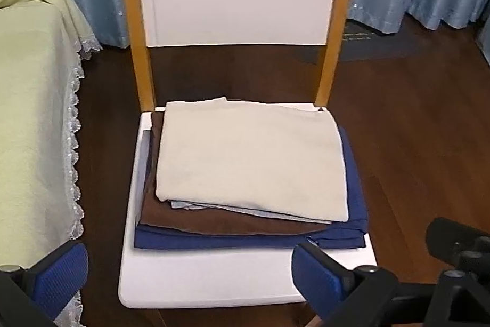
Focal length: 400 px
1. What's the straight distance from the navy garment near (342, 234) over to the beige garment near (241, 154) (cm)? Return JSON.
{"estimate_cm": 19.3}
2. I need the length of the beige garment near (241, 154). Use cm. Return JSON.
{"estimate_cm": 26.4}
